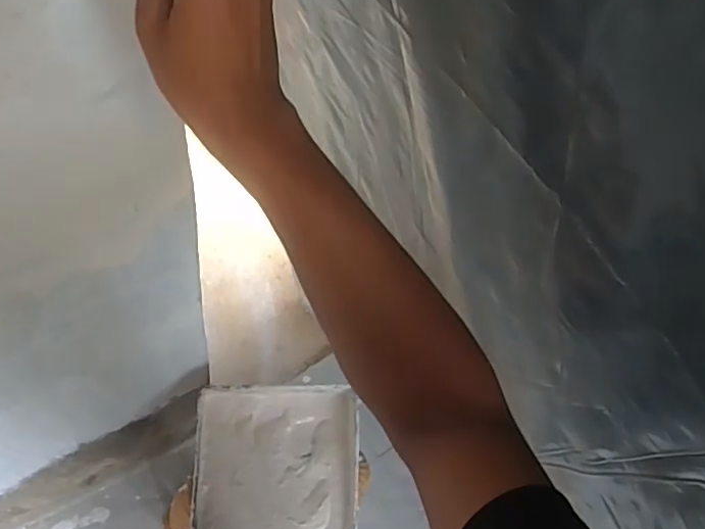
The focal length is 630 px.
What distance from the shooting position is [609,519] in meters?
0.438

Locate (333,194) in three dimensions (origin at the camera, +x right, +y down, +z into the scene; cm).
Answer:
(-1.0, -3.8, 34.4)

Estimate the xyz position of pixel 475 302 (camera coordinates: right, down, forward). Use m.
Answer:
(0.100, 0.031, 0.496)

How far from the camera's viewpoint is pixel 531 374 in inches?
18.37

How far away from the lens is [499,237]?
0.405 metres

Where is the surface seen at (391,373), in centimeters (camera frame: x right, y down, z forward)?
(2.5, 6.2, 36.2)

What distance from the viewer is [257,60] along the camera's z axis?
31.4cm

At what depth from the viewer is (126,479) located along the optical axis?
1406 mm

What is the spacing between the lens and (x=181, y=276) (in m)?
0.742

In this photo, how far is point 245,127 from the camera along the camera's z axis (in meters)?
0.318

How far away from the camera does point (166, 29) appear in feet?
0.951

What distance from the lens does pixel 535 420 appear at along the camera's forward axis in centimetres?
49.2
